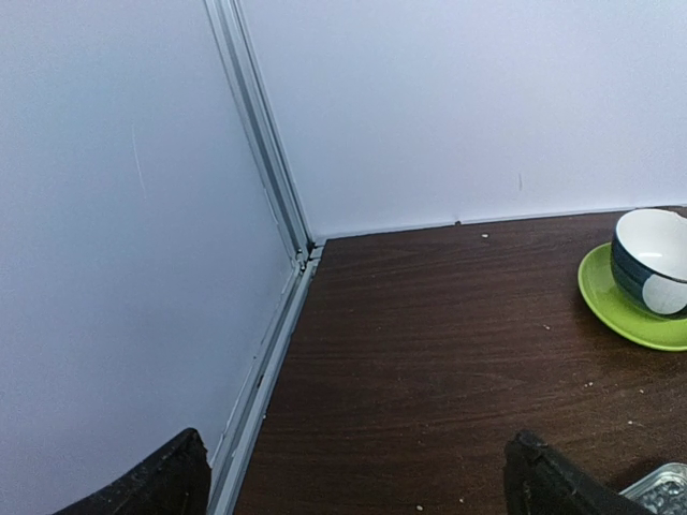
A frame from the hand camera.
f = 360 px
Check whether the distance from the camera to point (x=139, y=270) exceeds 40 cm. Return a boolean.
false

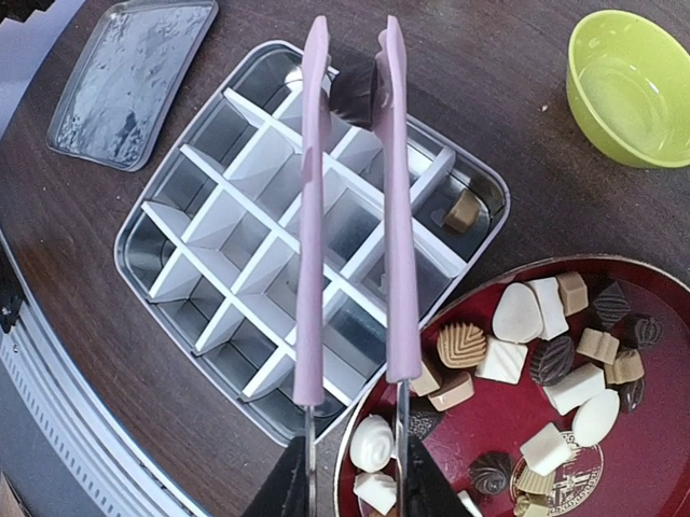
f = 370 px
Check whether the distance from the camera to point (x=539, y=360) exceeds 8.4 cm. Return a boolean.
true

